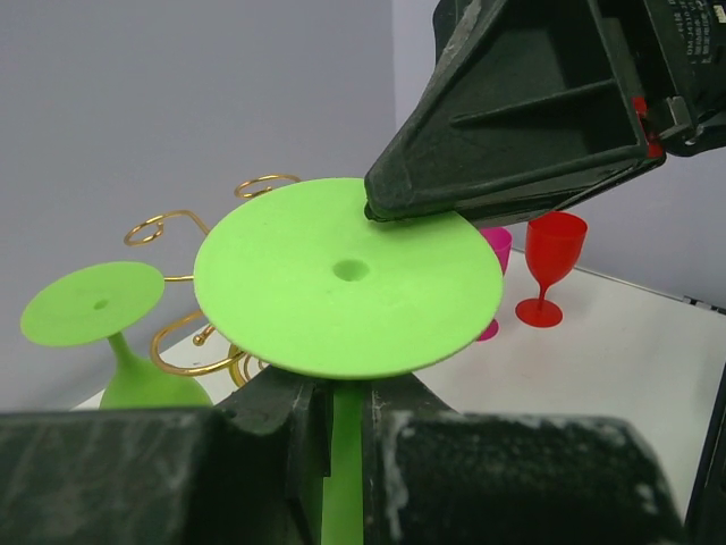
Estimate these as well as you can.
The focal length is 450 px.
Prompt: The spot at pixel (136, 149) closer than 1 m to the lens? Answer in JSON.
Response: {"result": true}

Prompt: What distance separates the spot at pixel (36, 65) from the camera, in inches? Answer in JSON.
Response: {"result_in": 19.7}

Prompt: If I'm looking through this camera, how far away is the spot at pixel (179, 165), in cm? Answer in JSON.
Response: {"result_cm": 67.6}

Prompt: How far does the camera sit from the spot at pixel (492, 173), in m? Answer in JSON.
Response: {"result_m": 0.127}

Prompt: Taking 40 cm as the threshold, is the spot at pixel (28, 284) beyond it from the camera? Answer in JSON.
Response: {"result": true}

